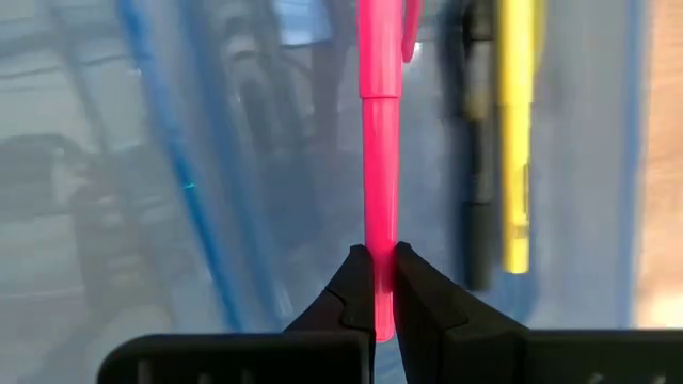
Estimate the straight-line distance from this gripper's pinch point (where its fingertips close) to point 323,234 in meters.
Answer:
0.020

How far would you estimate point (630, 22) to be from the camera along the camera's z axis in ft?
0.471

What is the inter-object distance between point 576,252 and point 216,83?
170 millimetres

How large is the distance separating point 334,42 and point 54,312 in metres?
0.111

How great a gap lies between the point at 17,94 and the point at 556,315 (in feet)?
0.711

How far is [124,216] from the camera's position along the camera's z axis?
0.096m

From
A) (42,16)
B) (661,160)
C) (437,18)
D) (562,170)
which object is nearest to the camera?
(42,16)

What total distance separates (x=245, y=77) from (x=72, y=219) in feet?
0.198

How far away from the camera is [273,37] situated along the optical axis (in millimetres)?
100

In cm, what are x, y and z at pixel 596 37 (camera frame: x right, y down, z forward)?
(10.2, -6.5, 13.9)

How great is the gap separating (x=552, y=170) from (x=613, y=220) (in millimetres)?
51

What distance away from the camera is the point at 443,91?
12.4 centimetres

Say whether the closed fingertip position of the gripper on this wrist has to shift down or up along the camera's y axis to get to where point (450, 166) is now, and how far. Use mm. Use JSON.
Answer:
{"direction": "up", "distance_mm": 30}

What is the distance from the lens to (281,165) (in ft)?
0.355

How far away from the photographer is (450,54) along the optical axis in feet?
0.401

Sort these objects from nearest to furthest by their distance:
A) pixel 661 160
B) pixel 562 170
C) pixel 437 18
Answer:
pixel 437 18, pixel 562 170, pixel 661 160

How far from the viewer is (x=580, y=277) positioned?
0.547 feet

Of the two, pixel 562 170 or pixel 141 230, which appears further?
pixel 562 170

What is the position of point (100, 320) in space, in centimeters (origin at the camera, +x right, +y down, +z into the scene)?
(-7.0, 3.5, 9.8)

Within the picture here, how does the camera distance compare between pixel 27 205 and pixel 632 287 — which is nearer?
pixel 27 205

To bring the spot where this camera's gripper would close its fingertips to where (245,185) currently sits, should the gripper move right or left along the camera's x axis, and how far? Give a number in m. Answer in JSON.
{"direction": "left", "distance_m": 0.040}

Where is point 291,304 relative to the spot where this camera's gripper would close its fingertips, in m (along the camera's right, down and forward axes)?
(-0.028, 0.018, 0.010)

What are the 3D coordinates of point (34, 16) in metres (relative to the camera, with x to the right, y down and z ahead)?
(-0.073, -0.043, 0.081)

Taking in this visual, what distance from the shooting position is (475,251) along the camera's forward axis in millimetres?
140

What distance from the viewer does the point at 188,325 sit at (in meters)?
0.108

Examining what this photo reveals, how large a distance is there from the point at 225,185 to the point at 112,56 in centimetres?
4.4
